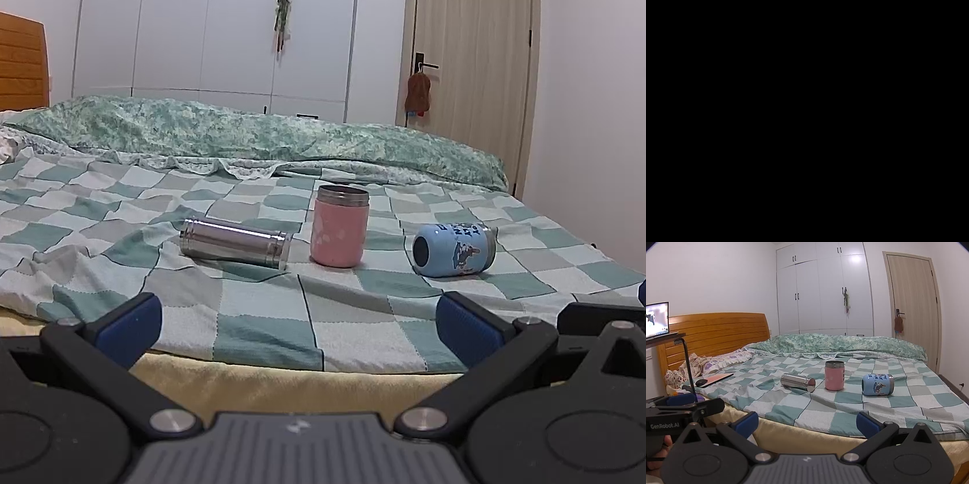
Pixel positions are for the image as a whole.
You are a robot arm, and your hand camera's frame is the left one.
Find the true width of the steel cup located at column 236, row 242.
5.2 centimeters
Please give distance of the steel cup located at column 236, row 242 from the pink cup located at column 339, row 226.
14.9 centimeters
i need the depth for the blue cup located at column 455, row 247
59.5 centimeters
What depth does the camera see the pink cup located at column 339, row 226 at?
61.9 centimeters
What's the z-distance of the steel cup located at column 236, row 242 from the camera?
58.2 centimeters
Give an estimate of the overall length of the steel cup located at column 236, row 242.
15.5 centimeters
